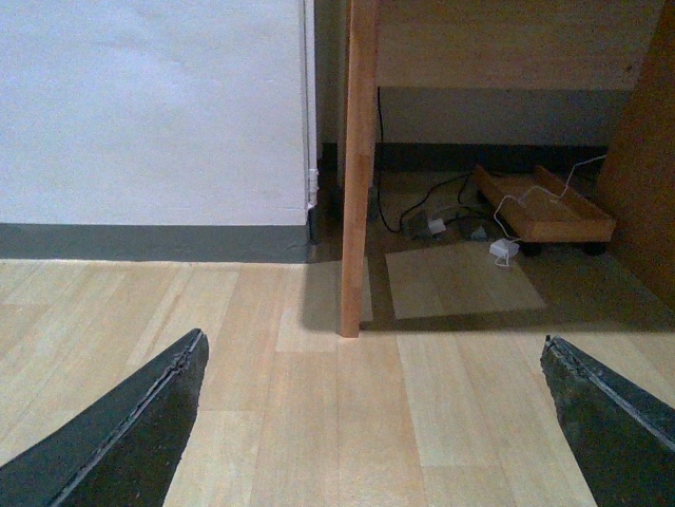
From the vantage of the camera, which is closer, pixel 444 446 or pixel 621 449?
pixel 621 449

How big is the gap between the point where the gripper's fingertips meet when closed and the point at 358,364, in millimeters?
699

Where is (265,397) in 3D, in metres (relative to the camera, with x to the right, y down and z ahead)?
(-0.122, 0.234, 0.715)

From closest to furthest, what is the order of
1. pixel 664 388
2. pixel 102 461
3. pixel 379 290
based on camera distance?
pixel 102 461 < pixel 664 388 < pixel 379 290

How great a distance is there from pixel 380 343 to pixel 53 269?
2.728 ft

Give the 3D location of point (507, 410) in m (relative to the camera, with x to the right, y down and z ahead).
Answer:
(0.283, 0.250, 0.694)

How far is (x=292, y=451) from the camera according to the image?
0.63m

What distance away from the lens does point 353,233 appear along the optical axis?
687 mm

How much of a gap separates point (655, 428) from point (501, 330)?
0.85 m

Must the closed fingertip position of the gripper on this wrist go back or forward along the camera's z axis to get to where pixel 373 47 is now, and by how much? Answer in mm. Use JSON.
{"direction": "forward", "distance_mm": 467}

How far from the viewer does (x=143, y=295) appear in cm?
95.7

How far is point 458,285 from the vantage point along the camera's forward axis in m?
0.99

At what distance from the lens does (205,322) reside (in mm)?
877

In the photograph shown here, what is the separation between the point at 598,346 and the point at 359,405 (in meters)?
0.50

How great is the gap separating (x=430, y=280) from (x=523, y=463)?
0.47 metres

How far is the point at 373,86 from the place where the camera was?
60.3cm

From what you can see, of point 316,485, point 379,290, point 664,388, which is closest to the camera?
point 316,485

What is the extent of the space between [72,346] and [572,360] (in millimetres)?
934

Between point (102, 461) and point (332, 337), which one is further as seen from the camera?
point (332, 337)

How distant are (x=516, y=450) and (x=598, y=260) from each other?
2.275ft

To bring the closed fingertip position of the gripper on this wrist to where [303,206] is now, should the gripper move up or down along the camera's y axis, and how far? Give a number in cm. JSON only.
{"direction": "up", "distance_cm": 14.6}

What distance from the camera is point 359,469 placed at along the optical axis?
0.60m

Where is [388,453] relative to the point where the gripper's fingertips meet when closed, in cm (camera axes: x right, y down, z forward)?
(6.8, 26.8, 52.5)

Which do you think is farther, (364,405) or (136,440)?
(364,405)

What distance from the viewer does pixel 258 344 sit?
0.82 m

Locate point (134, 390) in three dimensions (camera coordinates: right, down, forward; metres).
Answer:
(-0.037, 0.024, 0.076)

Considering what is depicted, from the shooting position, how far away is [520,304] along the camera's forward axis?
0.94 meters
